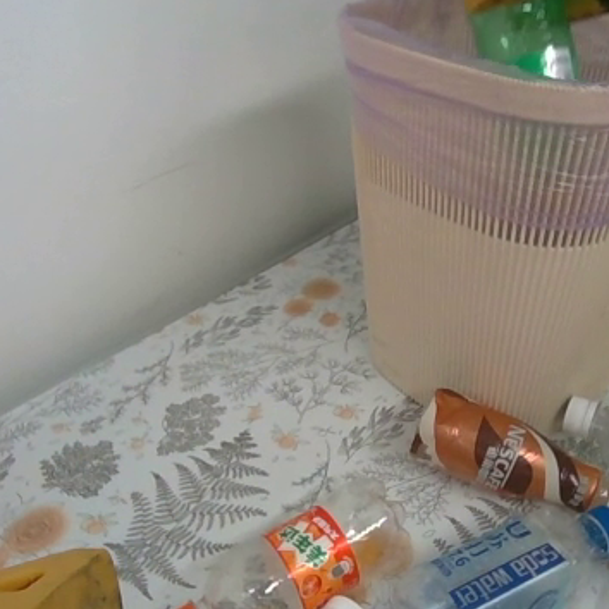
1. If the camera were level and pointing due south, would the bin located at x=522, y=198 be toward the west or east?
West.
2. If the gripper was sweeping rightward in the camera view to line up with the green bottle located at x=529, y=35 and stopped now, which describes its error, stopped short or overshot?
Stopped short.
